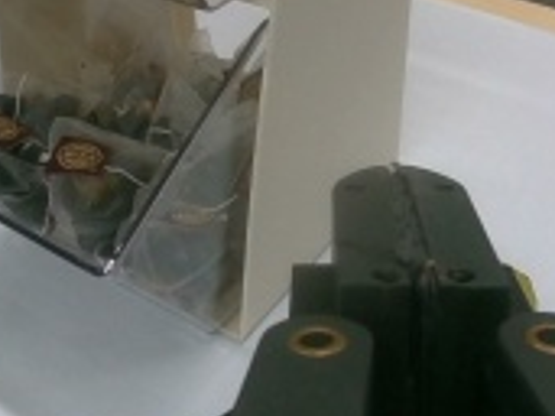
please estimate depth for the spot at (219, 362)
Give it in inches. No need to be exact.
Along the camera's viewing axis, the spot at (219, 362) is 11 inches out.
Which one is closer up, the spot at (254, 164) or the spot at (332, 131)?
Weighing the spot at (254, 164) against the spot at (332, 131) for camera distance, the nearer is the spot at (254, 164).
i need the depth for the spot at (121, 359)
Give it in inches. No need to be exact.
The depth of the spot at (121, 359) is 11 inches.
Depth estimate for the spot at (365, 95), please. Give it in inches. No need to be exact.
From where the picture was taken, the spot at (365, 95) is about 11 inches away.
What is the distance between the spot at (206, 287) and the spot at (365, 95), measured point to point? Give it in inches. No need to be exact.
Between the spot at (206, 287) and the spot at (365, 95), the distance is 4 inches.
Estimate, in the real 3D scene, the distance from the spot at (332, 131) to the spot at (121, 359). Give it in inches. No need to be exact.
The segment joining the spot at (332, 131) and the spot at (121, 359) has a length of 5 inches.
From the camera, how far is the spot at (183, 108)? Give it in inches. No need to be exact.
The camera is separated from the spot at (183, 108) by 11 inches.
